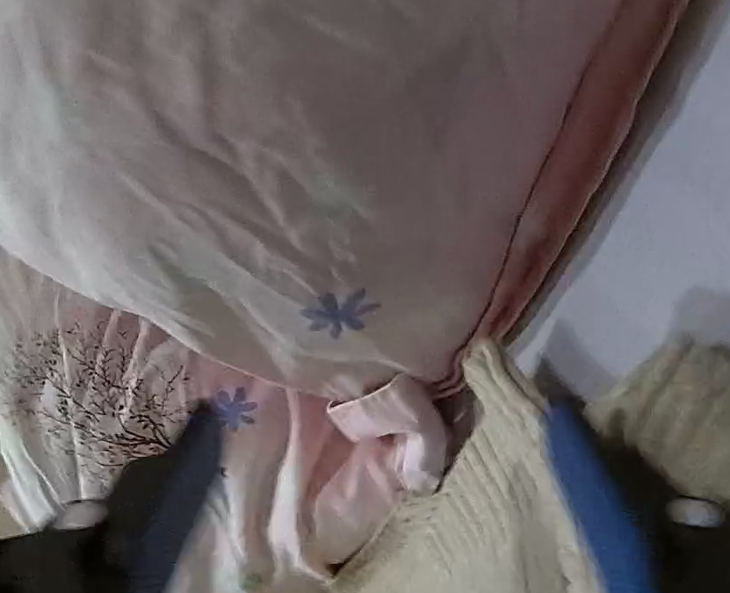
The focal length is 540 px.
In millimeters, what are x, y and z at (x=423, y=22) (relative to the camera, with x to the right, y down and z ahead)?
(14, -69, 122)

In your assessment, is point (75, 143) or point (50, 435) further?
point (50, 435)

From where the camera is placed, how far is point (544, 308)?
7.28 inches

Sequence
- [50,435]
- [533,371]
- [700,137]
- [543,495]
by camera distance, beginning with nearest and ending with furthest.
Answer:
[700,137]
[543,495]
[533,371]
[50,435]

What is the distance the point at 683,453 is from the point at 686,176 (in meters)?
0.075

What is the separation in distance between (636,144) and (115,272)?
0.180m

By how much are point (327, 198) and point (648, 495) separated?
0.375ft

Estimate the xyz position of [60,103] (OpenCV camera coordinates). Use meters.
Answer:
(-0.087, -0.054, 0.128)

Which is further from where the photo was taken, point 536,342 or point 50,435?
point 50,435

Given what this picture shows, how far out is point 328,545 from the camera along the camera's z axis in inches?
10.85

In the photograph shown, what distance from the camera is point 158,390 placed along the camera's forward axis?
0.271 metres

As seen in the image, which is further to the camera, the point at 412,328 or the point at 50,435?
the point at 50,435

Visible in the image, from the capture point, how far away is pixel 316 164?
14.5 centimetres

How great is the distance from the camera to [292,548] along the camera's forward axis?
0.277 metres

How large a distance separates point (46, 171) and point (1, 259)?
0.512ft

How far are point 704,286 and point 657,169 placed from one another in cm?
3.9

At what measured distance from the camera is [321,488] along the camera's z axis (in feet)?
0.901

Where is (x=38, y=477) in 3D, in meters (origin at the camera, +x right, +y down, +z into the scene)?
(-0.212, 0.118, 0.289)

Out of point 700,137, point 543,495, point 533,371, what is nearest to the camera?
point 700,137

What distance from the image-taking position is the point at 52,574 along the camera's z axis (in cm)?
6.4

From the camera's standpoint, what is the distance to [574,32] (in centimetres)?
13.4

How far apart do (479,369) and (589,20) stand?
0.128 meters

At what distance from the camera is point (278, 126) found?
0.444 ft
